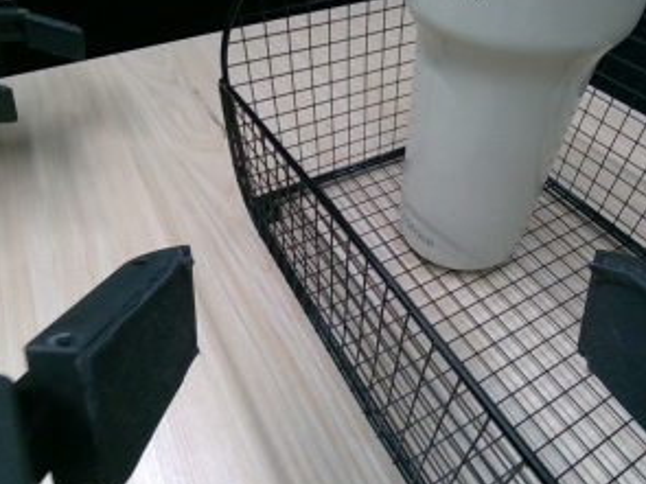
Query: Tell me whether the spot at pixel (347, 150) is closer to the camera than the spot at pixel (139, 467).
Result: no
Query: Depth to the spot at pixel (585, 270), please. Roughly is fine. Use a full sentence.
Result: The spot at pixel (585, 270) lies at roughly 0.29 metres from the camera.
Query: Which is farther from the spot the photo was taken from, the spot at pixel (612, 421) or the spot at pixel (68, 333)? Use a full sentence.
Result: Looking at the spot at pixel (612, 421) and the spot at pixel (68, 333), the one further back is the spot at pixel (612, 421).
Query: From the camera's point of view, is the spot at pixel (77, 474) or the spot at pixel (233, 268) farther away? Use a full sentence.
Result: Comparing how far the spot at pixel (233, 268) and the spot at pixel (77, 474) are from the camera, the farther is the spot at pixel (233, 268).
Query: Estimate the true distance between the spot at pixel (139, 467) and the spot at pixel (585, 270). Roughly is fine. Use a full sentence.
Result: Measured point to point, the spot at pixel (139, 467) and the spot at pixel (585, 270) are 0.27 metres apart.
